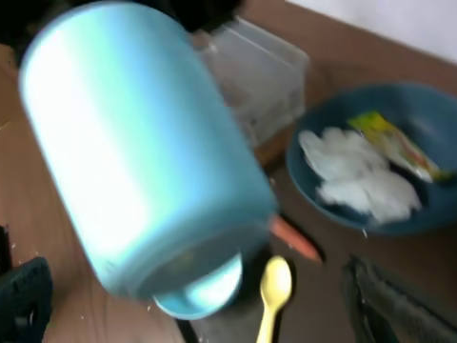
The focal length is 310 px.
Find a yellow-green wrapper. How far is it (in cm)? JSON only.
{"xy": [393, 143], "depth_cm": 35.9}
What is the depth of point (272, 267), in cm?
35.8
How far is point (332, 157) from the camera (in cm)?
38.7
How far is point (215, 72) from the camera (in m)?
0.605
